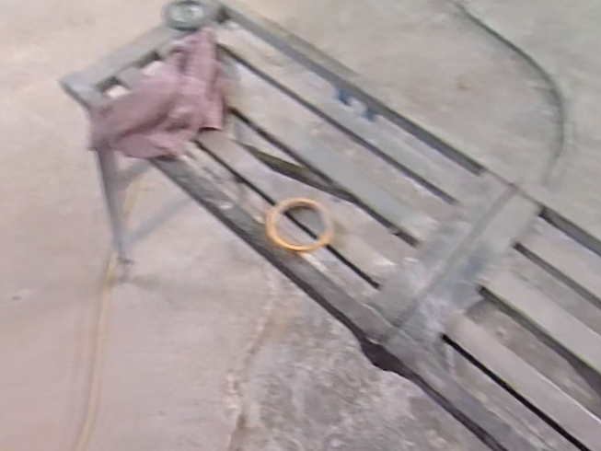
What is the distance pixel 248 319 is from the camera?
140.9 cm

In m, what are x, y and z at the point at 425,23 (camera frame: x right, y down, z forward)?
(0.440, -0.710, 1.846)

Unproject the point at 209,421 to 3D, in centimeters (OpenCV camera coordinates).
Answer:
(-22.4, 48.1, 129.2)

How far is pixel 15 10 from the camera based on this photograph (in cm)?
196.2

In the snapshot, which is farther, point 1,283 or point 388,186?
point 1,283

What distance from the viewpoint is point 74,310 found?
140.1cm

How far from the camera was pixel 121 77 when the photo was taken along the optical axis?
93.3 cm

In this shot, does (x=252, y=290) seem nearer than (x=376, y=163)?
No

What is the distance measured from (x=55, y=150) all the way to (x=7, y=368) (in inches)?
26.56

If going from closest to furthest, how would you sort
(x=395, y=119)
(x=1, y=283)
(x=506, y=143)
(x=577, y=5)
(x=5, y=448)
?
(x=395, y=119) → (x=5, y=448) → (x=1, y=283) → (x=506, y=143) → (x=577, y=5)

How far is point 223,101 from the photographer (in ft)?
2.910

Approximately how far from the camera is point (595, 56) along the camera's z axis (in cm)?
177.0

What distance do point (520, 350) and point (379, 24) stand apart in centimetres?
121.5

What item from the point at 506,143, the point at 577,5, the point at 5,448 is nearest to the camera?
the point at 5,448

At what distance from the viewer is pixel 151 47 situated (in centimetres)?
95.3

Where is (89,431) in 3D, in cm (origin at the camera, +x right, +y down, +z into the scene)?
(-50.7, 49.5, 126.4)

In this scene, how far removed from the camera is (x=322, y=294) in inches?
27.67

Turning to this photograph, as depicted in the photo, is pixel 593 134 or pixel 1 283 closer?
pixel 1 283

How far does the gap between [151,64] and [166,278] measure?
0.655 metres

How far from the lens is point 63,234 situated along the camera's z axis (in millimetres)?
1499

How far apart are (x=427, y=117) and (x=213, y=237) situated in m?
0.791

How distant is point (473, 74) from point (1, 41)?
65.17 inches

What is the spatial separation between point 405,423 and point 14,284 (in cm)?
110.3
